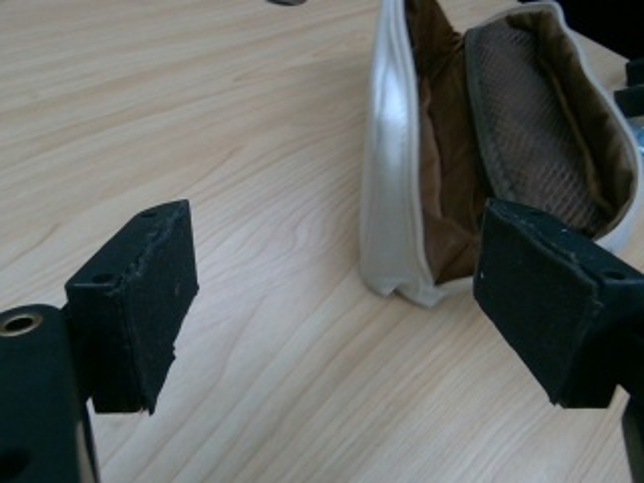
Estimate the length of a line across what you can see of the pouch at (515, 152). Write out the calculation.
True size: about 11.5 cm
Endpoints: (365, 152), (638, 152)
Size in the image = 638 - 365 = 273 px
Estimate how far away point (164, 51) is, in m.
0.330
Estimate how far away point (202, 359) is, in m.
0.192
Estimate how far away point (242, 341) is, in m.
0.200
